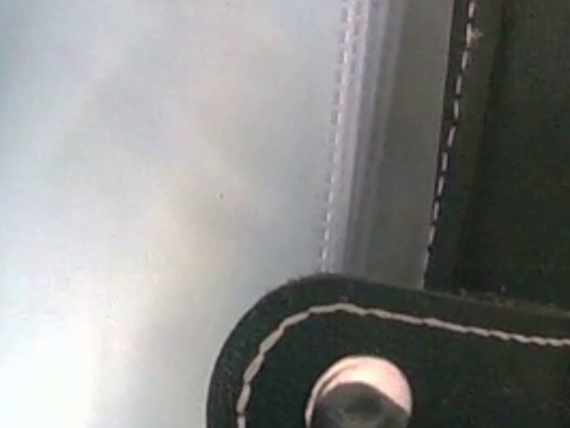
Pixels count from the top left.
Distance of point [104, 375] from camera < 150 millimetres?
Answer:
Yes
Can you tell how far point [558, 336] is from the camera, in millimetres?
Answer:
Looks like 81 millimetres.
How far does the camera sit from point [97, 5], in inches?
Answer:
Around 3.7 inches.
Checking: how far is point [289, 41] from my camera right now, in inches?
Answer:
Point [289, 41] sits about 3.7 inches away.
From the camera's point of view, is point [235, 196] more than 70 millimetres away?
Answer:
Yes
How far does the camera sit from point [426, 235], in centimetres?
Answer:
The camera is 10.2 centimetres from point [426, 235].
